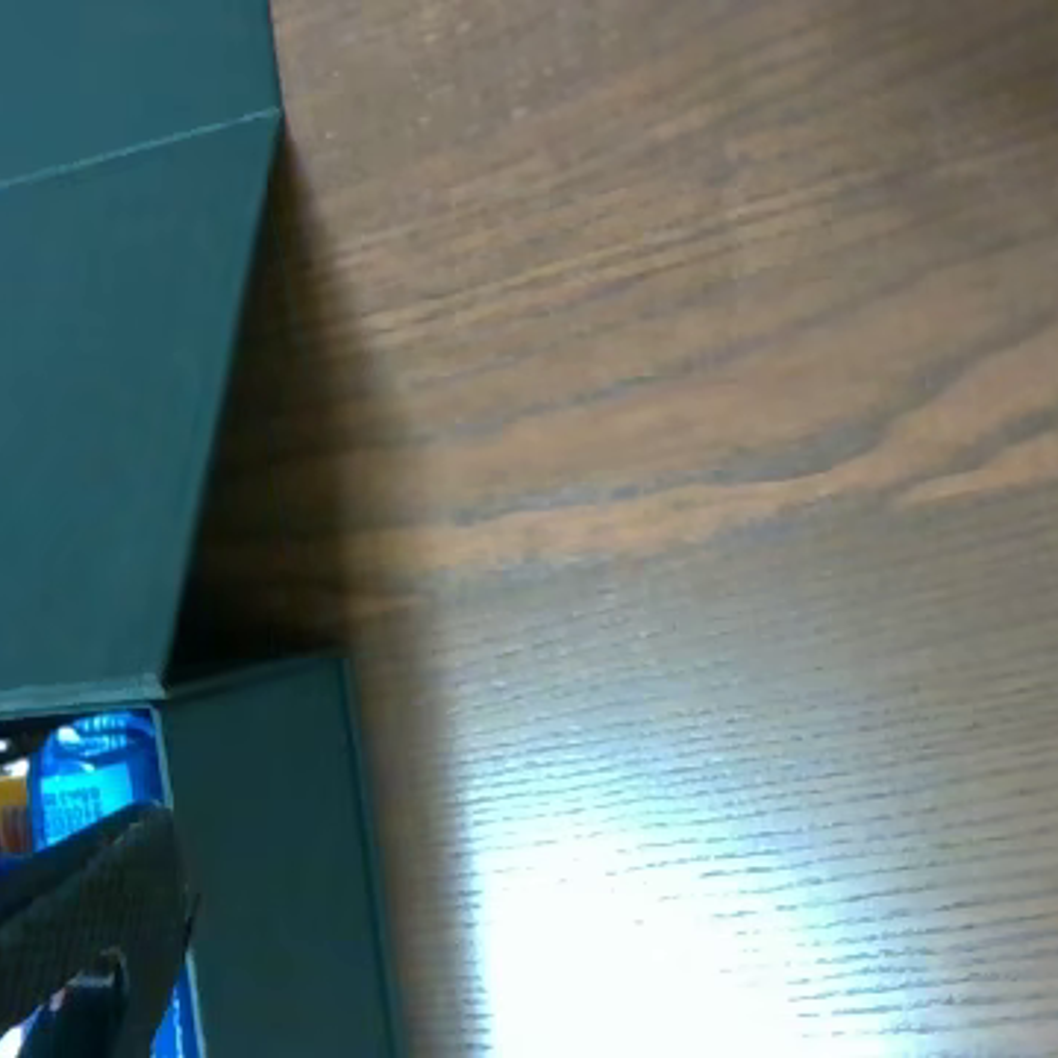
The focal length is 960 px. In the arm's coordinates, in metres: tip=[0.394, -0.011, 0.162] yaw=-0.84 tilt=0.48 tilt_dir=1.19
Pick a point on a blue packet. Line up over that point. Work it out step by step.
Blue packet: pixel (98, 759)
Where the gripper would land: (780, 653)
Offset right in the image ~ -0.151 m
Offset up in the image ~ -0.020 m
Image right, in the arm's axes = (cos(yaw), sin(yaw)) = (cos(-0.84), sin(-0.84)) = (0.667, -0.745)
Image up, in the arm's axes = (-sin(yaw), cos(yaw)) = (0.745, 0.667)
Move = offset right * image right + offset up * image up = -0.151 * (0.667, -0.745) + (-0.020) * (0.745, 0.667) = (-0.116, 0.099) m
Target = tip + move = (0.394, -0.011) + (-0.116, 0.099) = (0.278, 0.088) m
Length of the move = sqrt((-0.116)**2 + 0.099**2) = 0.153 m
Lined up to begin with (within 0.02 m)? 0.153 >= 0.02, so no
